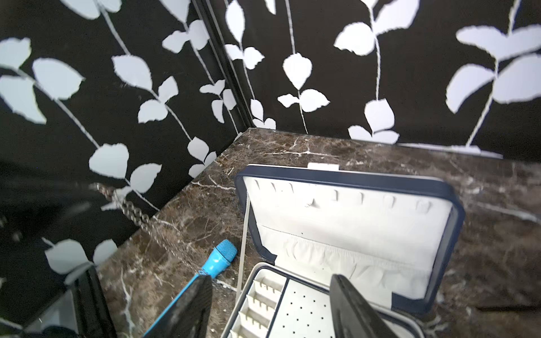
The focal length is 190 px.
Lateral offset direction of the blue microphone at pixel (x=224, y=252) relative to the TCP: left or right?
Left.
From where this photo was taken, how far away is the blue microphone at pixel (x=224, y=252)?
399 millimetres.
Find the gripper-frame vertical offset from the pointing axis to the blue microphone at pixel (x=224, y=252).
230 millimetres down.
